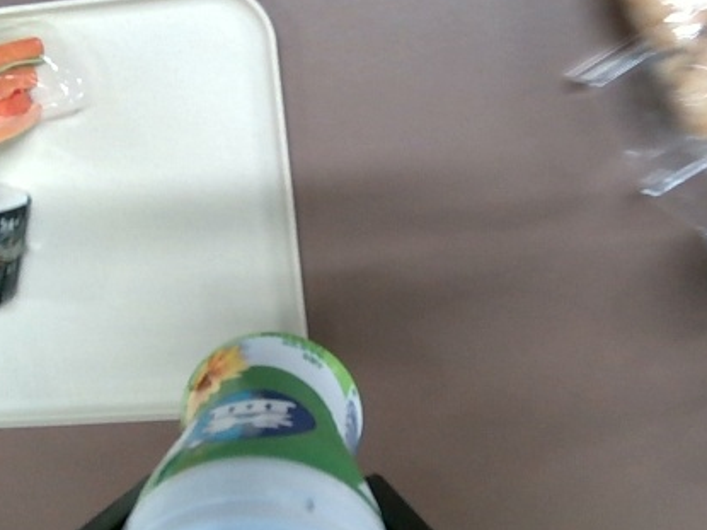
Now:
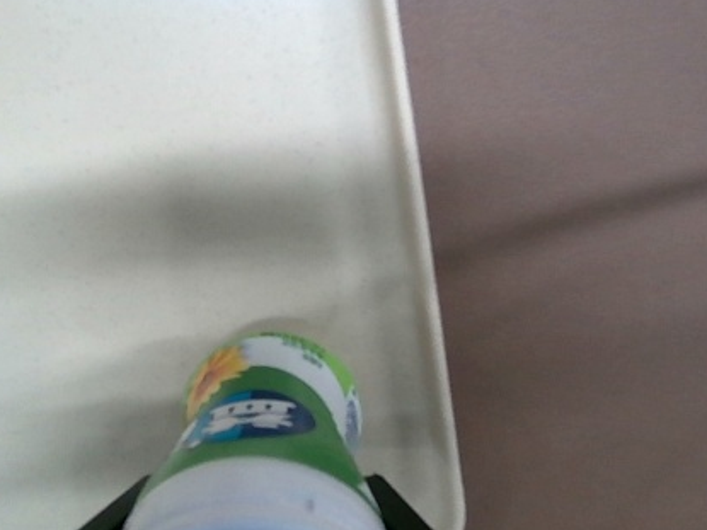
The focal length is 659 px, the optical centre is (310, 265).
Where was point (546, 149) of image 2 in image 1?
[357, 193]
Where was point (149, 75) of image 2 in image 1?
[173, 143]
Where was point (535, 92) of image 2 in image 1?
[352, 167]
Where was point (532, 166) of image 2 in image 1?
[350, 200]
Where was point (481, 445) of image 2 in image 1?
[324, 338]
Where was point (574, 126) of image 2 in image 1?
[370, 184]
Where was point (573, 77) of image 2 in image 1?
[369, 161]
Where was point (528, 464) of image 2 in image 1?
[348, 350]
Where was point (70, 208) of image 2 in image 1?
[131, 201]
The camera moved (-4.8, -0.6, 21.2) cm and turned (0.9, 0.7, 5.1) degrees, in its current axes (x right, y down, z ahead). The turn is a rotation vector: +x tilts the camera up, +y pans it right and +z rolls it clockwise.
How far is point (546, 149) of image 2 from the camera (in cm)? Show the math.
Match in image 1: (357, 193)
Lens distortion: small
Corrected for the turn = (357, 193) rotated by (-0.9, -0.7, -5.1) degrees = (343, 200)
Shift in x = 343 - 546 = -203 px
Pixels from centre = 343 - 310 = 33 px
Depth = (focal length × move right - pixels from centre × move ahead) / shift = (659 × (-4.8) - 33 × 21.2) / (-203) = (-3163.2 - 699.6) / (-203) = -3862.8 / (-203) = 19.0 cm
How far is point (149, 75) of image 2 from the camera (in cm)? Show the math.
Match in image 1: (173, 143)
Lens distortion: small
Corrected for the turn = (173, 143) rotated by (-0.9, -0.7, -5.1) degrees = (155, 166)
Shift in y = 166 - 75 = 91 px
Pixels from centre = 166 - 265 = -99 px
Depth = (focal length × move down - pixels from centre × move ahead) / shift = (659 × (-0.6) - (-99) × 21.2) / 91 = (-395.4 - (-2098.8)) / 91 = 1703.4 / 91 = 18.7 cm
